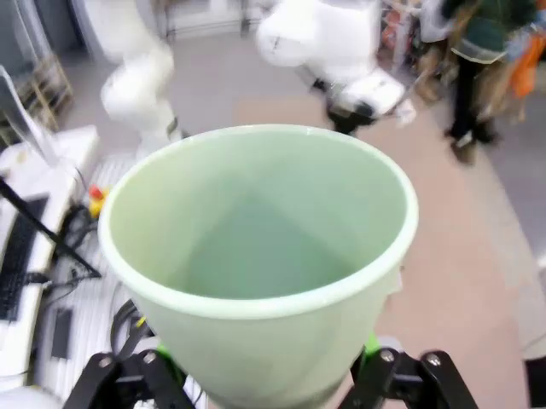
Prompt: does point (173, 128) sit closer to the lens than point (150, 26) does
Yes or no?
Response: Yes.

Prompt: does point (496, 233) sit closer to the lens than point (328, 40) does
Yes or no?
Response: No.

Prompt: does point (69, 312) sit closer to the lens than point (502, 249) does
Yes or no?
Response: Yes.

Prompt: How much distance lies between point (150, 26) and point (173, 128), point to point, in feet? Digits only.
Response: 10.6

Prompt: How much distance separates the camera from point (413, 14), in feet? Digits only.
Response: 6.8

